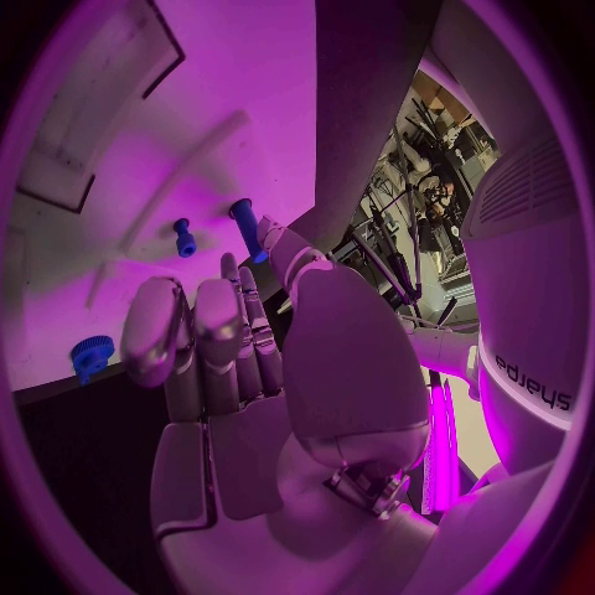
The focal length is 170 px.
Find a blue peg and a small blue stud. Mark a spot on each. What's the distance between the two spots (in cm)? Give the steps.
Blue peg: pixel (247, 226), depth ≈ 12.1 cm
Small blue stud: pixel (185, 237), depth ≈ 9.7 cm
Offset across the image ≈ 3.9 cm
Depth offset = 12.1 − 9.7 = 2.4 cm
Total distance = √(offset across the image² + depth offset²) = √(3.9² + 2.4²) = 4.6 cm
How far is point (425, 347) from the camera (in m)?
0.373
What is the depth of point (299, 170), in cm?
14.6
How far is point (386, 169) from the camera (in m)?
2.218
